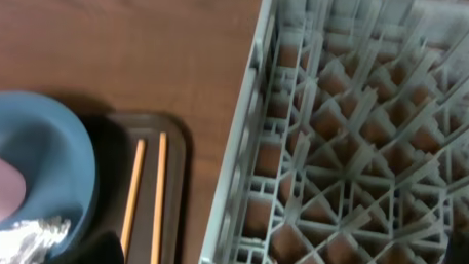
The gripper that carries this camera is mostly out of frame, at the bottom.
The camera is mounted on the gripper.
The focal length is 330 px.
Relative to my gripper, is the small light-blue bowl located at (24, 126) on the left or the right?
left
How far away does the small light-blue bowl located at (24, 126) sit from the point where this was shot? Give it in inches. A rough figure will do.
~14 in
